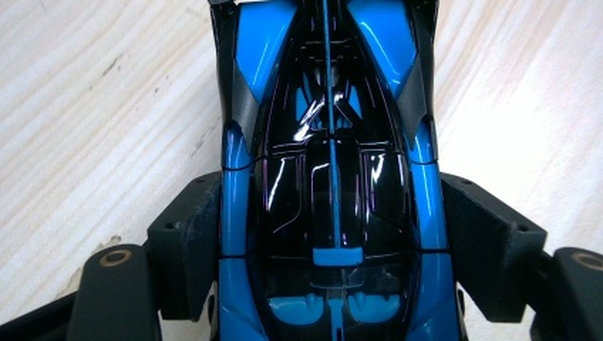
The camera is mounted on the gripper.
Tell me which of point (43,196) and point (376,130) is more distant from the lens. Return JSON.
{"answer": "point (43,196)"}
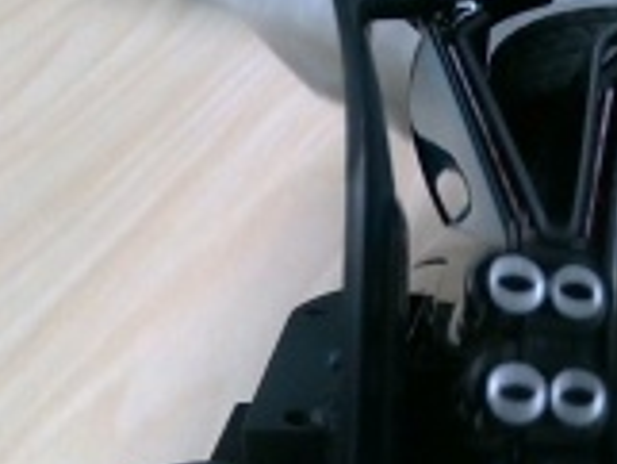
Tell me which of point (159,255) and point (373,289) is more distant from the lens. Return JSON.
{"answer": "point (159,255)"}
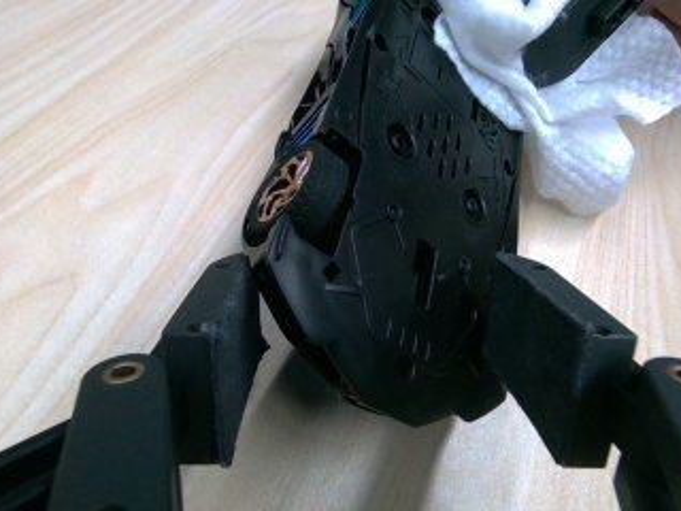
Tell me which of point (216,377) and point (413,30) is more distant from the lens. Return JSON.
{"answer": "point (413,30)"}
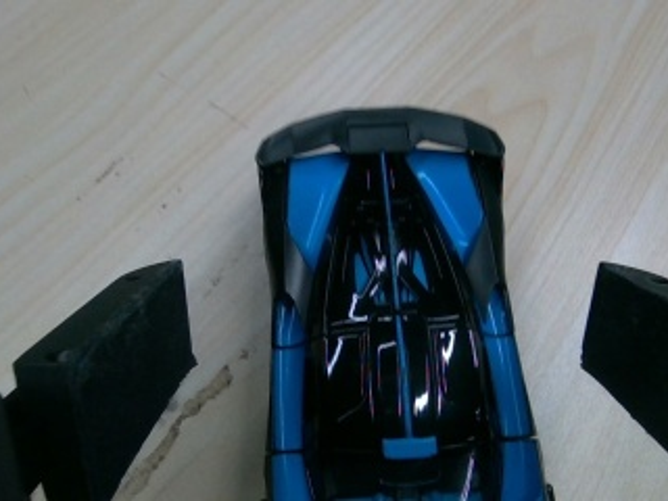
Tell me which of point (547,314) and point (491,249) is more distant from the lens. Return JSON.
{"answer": "point (547,314)"}
